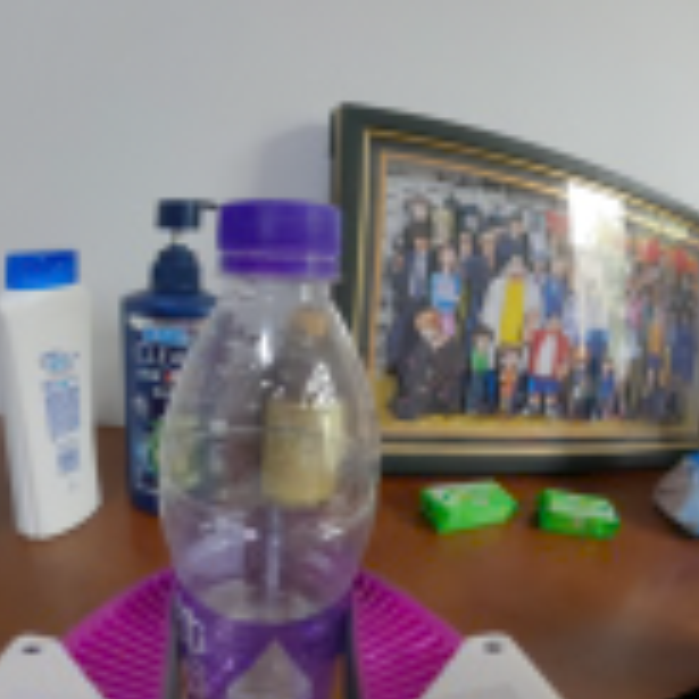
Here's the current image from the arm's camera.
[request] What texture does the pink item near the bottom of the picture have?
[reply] It has a ribbed or slatted surface with many narrow lines.
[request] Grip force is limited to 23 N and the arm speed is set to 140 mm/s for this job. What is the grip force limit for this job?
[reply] 23 N
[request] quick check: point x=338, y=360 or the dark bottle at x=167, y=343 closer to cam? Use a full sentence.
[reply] Between point x=338, y=360 and the dark bottle at x=167, y=343, the one more in the foreground is point x=338, y=360.
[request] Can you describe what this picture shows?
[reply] A clear plastic bottle with a purple cap stands in front of a wooden surface holding toiletry bottles, small green packets and a framed group picture, with a pale wall behind.
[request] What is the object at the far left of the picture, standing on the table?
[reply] A white bottle with a blue cap
